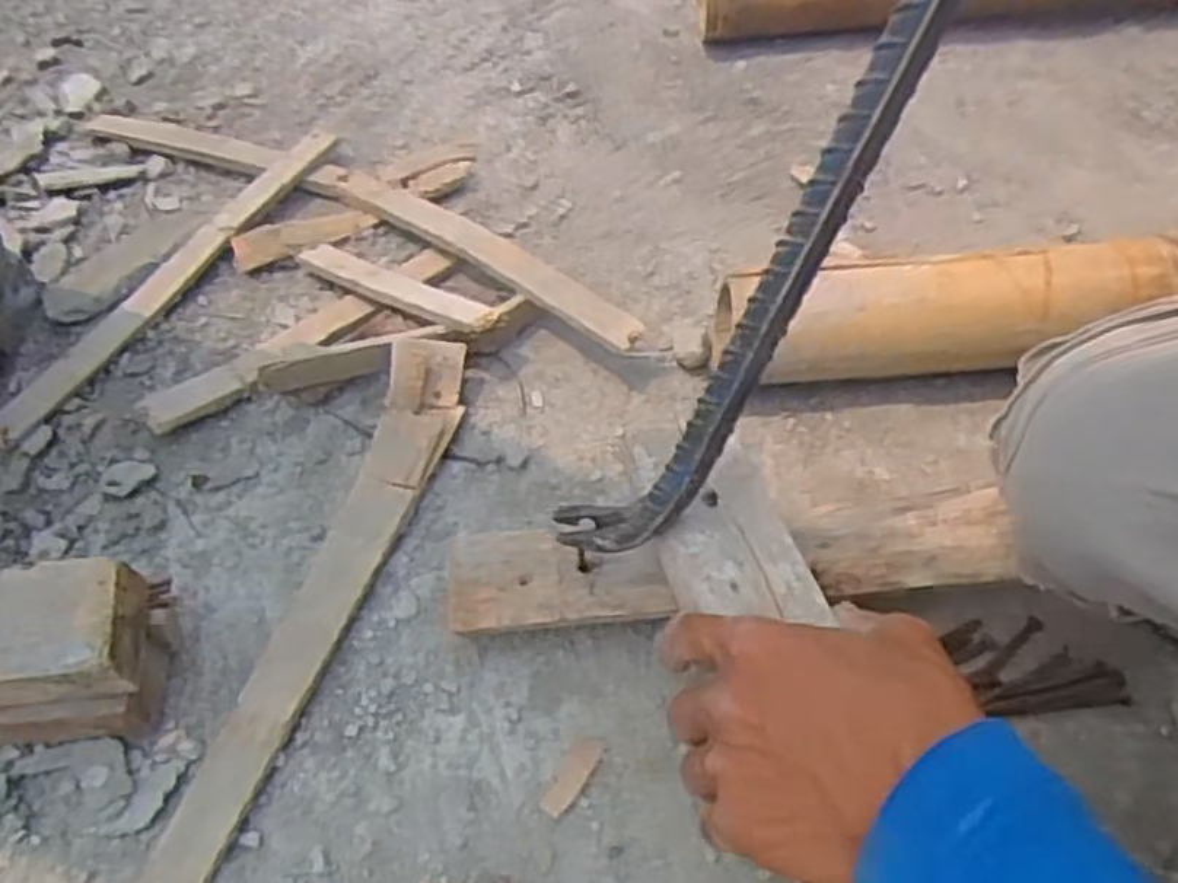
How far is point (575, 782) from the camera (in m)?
0.477
